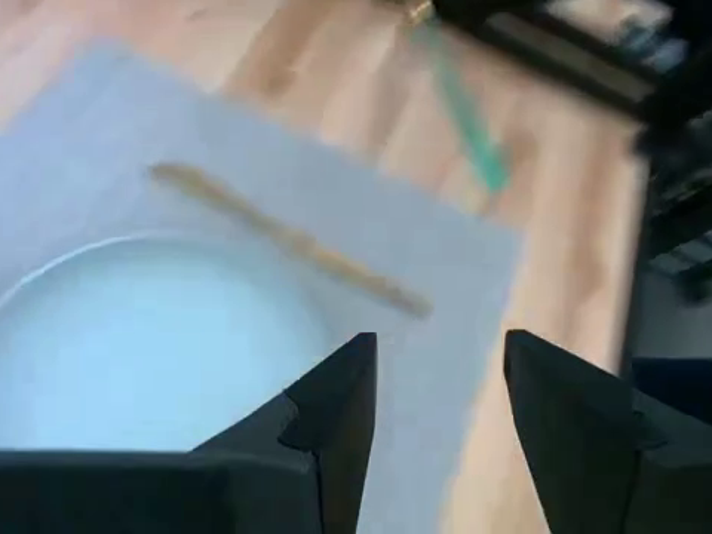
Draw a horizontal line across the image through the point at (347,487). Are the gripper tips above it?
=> yes
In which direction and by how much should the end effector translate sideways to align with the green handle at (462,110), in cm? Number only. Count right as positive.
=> 4.4
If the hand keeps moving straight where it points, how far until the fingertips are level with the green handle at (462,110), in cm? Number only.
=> 34.6
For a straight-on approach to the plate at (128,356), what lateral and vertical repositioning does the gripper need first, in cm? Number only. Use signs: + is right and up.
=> -16.9, -8.7
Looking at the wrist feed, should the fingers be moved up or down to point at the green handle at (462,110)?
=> up
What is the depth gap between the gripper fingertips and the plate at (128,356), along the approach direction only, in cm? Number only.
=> 14.9
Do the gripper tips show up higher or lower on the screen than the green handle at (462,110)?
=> lower
